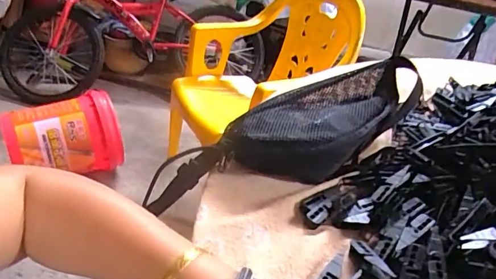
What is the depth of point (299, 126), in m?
0.48
